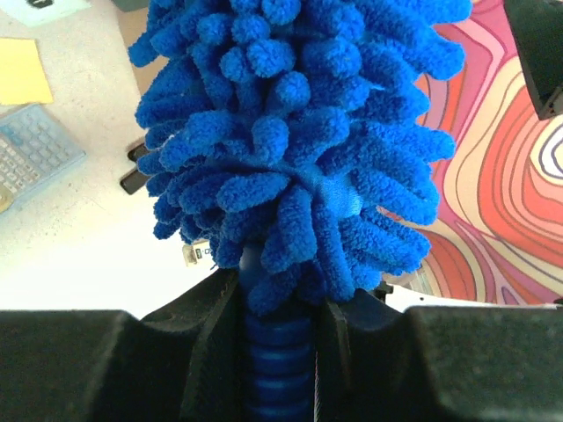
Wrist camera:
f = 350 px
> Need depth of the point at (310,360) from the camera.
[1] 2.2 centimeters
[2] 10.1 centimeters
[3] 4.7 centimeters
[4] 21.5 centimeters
2
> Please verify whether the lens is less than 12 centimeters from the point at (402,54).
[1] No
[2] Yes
2
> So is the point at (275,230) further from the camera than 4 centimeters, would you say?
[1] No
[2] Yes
2
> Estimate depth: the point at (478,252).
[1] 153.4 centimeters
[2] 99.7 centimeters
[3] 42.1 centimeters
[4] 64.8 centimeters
4
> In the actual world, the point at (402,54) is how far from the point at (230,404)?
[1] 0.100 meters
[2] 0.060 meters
1
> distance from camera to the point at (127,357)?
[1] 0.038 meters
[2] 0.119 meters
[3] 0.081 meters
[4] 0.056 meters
1
